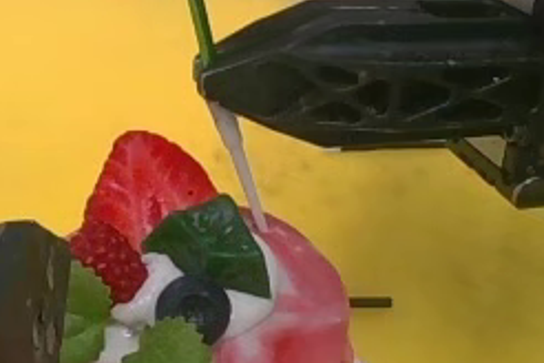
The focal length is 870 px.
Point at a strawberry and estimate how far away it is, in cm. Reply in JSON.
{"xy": [100, 246], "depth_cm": 16.7}
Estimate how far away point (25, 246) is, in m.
0.08
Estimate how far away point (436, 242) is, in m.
0.31
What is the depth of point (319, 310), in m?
0.18
